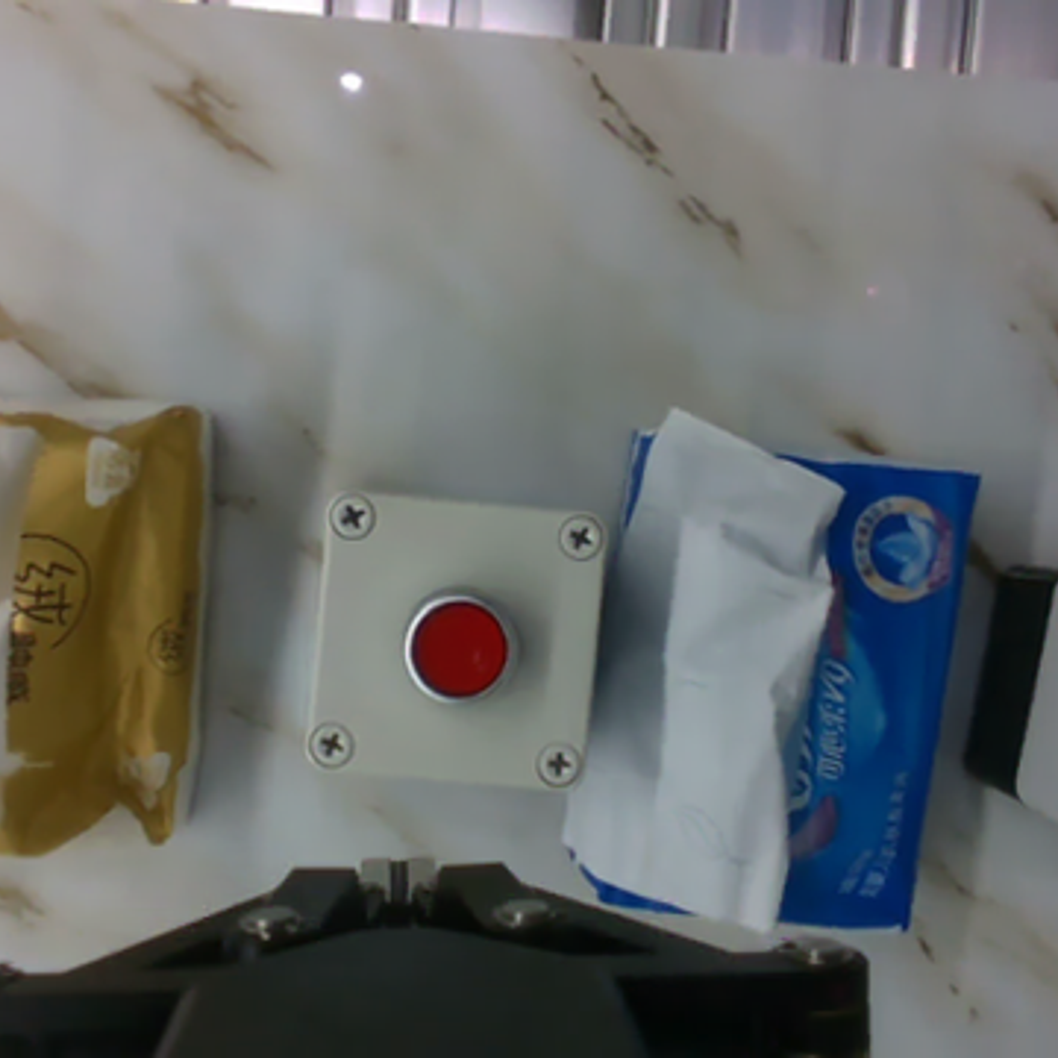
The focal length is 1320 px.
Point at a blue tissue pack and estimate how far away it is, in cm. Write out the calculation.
Pixel: (862, 747)
Edge pixels: (875, 927), (881, 466)
Size in the image = √((881 − 875)² + (927 − 466)²) = 461 px
Real size ≈ 13.7 cm
Depth = focal length × real size / size in the image = 1320 × 13.7 / 461 = 39.2 cm
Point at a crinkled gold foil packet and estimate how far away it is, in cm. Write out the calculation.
Pixel: (110, 556)
Edge pixels: (55, 409), (55, 844)
Size in the image = 844 − 409 = 435 px
Real size ≈ 12.2 cm
Depth = focal length × real size / size in the image = 1320 × 12.2 / 435 = 37.0 cm
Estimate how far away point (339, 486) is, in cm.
42.5
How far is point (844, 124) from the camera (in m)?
0.428
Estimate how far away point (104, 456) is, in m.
0.361
